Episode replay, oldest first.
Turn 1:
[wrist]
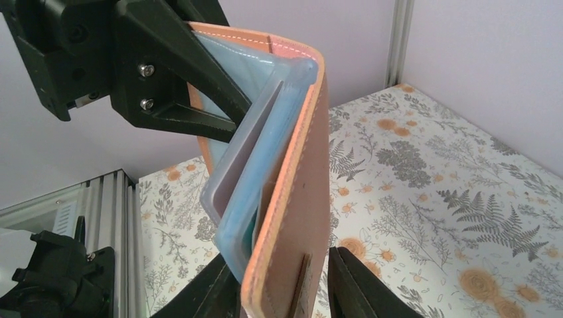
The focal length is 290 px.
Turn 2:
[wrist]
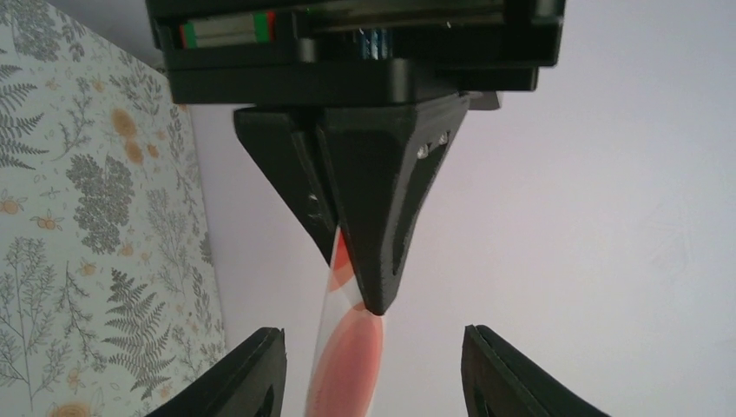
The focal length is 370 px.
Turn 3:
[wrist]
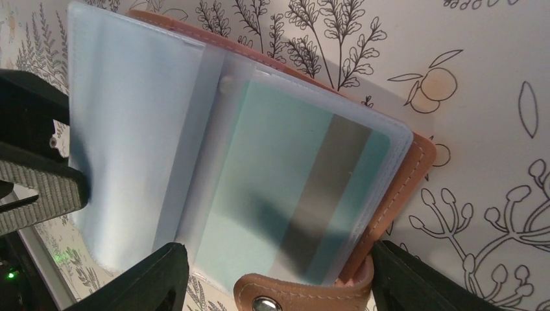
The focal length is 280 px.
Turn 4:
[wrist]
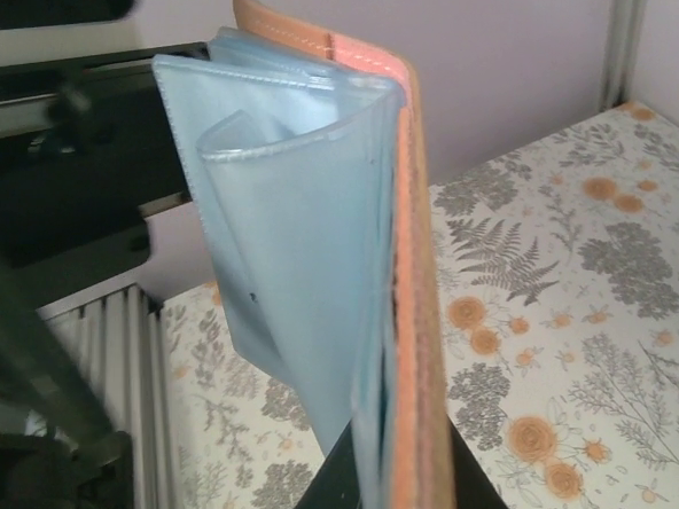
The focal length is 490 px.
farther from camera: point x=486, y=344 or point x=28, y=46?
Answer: point x=486, y=344
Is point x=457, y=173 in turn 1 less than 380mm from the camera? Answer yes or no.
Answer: No.
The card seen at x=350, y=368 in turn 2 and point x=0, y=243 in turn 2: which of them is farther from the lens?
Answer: point x=0, y=243 in turn 2
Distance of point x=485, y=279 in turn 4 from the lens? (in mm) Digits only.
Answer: 536
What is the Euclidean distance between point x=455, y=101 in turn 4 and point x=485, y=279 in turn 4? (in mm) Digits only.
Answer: 244
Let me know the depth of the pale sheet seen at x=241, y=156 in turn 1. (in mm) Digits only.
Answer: 76
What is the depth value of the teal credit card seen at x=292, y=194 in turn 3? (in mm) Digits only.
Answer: 96
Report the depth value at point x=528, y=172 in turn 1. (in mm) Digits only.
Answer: 502
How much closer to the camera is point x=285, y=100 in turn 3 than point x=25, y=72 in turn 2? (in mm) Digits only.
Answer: 301
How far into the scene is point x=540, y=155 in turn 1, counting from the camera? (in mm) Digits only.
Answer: 507
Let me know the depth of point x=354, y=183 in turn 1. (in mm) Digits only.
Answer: 535
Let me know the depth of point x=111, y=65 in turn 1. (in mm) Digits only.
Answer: 133
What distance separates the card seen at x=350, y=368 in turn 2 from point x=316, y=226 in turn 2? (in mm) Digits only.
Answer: 50
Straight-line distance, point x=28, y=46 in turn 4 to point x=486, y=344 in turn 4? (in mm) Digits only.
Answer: 443
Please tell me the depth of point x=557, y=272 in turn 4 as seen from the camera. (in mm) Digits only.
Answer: 514
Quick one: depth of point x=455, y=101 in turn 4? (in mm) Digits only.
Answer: 626
